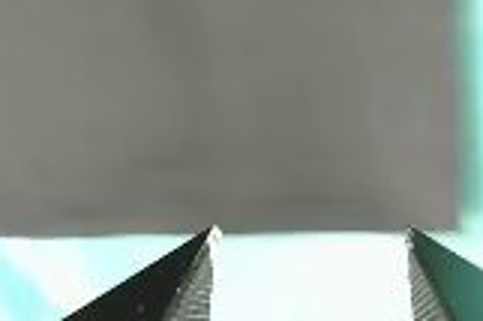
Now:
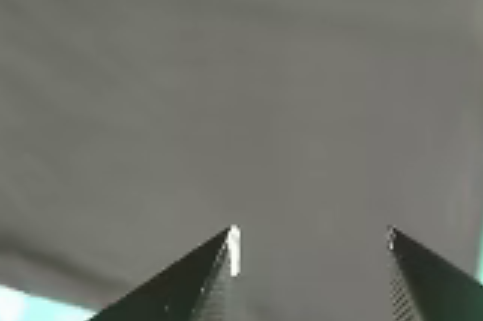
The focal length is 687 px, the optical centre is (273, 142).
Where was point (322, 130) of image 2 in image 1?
[218, 52]
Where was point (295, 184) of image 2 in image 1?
[207, 124]
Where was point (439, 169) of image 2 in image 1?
[356, 63]
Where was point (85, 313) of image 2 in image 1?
[44, 319]
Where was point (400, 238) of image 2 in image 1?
on the gripper
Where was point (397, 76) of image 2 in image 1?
out of view
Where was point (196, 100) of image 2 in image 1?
[81, 55]
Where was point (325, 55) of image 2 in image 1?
out of view
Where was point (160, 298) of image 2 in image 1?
on the gripper
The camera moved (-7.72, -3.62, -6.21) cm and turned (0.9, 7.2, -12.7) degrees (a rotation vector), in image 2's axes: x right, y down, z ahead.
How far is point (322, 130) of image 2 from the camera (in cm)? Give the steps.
Match in image 1: (218, 52)
Lens distortion: small
Without the rotation = (218, 52) rotated by (-0.9, -7.2, 12.7) degrees = (151, 42)
Shift in x = 151 - 322 = -171 px
Pixels from centre = 151 - 273 = -122 px
Depth = (focal length * move right - pixels from centre * move ahead) / shift = (687 * (-7.72) - (-122) * (-6.21)) / (-171) = (-5303.64 - 757.62) / (-171) = -6061.26 / (-171) = 35.4 cm
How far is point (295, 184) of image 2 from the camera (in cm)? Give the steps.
Match in image 1: (207, 124)
Lens distortion: small
Without the rotation = (207, 124) rotated by (-0.9, -7.2, 12.7) degrees = (124, 110)
Shift in x = 124 - 295 = -171 px
Pixels from centre = 124 - 273 = -149 px
Depth = (focal length * move right - pixels from centre * move ahead) / shift = (687 * (-7.72) - (-149) * (-6.21)) / (-171) = (-5303.64 - 925.29) / (-171) = -6228.93 / (-171) = 36.4 cm
